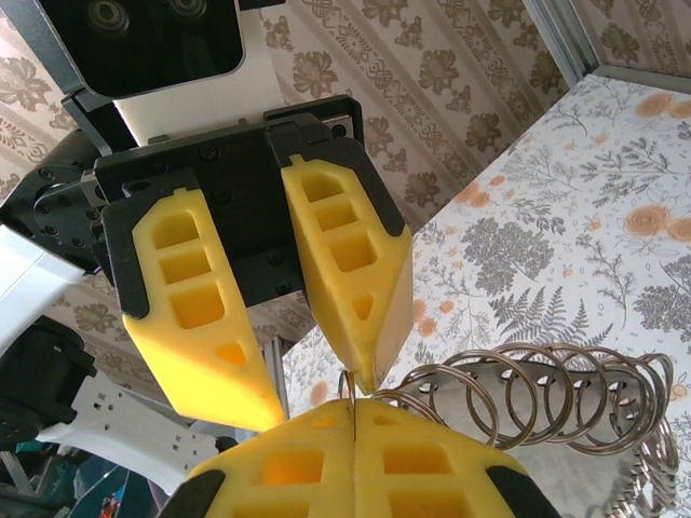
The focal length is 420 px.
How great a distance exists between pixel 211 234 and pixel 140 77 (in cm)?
5.0

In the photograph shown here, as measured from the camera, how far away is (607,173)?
51.9 centimetres

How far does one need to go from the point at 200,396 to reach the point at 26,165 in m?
0.683

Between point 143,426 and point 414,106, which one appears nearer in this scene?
point 143,426

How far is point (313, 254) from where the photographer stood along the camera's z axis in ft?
0.348

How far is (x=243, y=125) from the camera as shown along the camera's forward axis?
0.439 ft

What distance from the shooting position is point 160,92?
12.4 centimetres

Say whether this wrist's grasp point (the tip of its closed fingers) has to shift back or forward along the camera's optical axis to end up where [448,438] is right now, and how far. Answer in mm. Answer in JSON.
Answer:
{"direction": "back", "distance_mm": 22}

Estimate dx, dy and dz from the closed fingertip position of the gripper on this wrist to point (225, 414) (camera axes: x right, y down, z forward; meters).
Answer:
(-0.029, 0.000, 0.002)

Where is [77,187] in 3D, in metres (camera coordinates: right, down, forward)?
(-0.133, -0.035, 0.204)

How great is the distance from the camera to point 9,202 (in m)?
0.219

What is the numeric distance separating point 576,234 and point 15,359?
23.18 inches

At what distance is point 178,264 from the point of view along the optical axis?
10.4 cm

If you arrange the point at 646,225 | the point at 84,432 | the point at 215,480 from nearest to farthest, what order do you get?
the point at 215,480 < the point at 84,432 < the point at 646,225

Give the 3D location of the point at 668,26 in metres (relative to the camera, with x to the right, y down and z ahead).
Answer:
(0.391, -0.283, 0.510)

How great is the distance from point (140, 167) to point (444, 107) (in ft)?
2.121

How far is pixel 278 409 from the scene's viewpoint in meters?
0.087

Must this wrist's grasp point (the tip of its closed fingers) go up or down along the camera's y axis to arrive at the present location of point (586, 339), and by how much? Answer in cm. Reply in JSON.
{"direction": "down", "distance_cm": 4.6}

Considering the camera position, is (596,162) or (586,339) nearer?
(586,339)

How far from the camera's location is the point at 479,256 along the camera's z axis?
1.939 ft

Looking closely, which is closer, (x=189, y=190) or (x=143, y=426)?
(x=189, y=190)

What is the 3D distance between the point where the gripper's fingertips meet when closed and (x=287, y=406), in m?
0.655

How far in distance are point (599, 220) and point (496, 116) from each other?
0.307 metres

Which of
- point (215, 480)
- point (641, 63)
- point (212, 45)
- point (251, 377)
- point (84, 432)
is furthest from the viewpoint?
point (641, 63)

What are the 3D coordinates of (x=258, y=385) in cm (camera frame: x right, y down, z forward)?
(-1.9, 2.6, 8.7)

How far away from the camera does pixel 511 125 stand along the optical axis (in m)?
0.734

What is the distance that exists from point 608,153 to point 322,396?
526 mm
